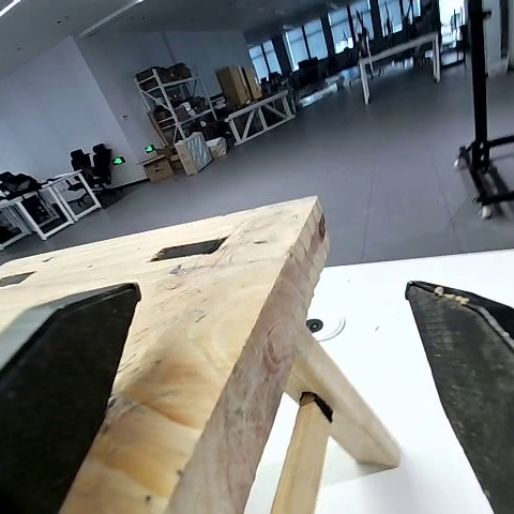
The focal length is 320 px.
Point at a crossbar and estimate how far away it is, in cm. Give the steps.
Location: (302, 455)
Edges: (287, 452), (324, 460)
Apparent size = √((324 - 287)² + (460 - 452)²) = 38 px
Actual size ≈ 2.0 cm
Depth = focal length · actual size / apparent size = 320 · 2.0 / 38 = 16.8 cm
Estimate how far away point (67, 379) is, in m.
0.064
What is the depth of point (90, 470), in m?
0.066
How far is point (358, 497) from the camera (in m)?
0.227
